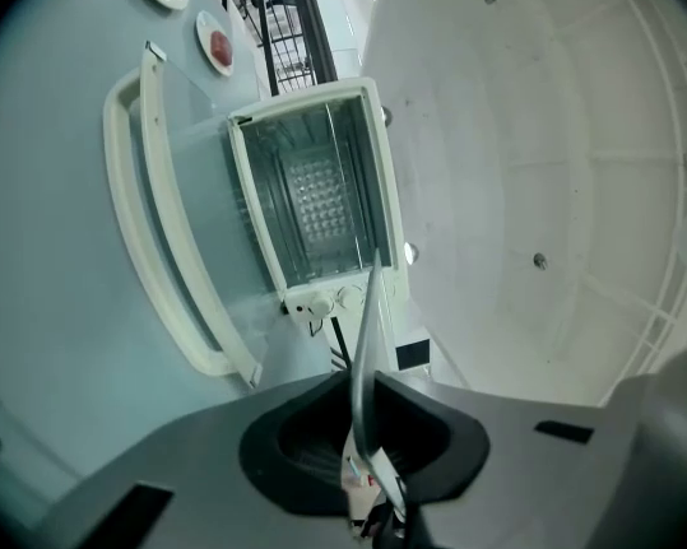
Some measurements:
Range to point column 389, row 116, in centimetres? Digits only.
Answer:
305.3
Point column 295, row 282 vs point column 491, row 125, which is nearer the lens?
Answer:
point column 295, row 282
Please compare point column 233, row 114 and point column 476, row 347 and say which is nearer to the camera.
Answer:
point column 233, row 114
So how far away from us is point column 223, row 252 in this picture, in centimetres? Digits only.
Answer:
24.3
